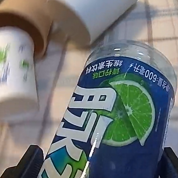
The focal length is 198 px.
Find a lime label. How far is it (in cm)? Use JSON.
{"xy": [114, 138], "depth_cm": 9.0}
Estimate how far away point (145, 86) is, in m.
0.103
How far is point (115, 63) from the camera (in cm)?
10.9
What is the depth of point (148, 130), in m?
0.096
